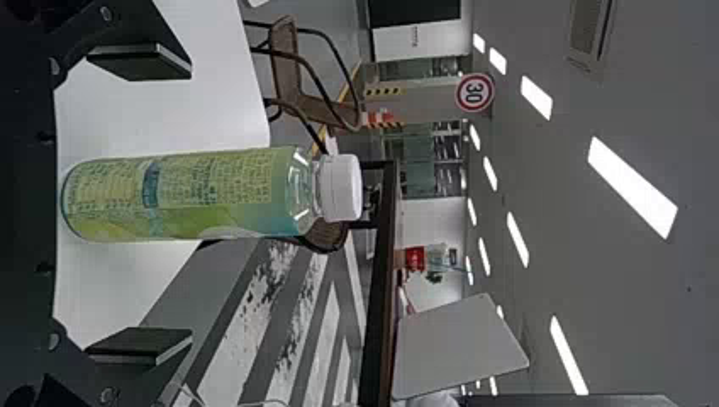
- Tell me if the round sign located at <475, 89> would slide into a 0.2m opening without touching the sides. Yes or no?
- No.
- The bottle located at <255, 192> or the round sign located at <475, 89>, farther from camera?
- The round sign.
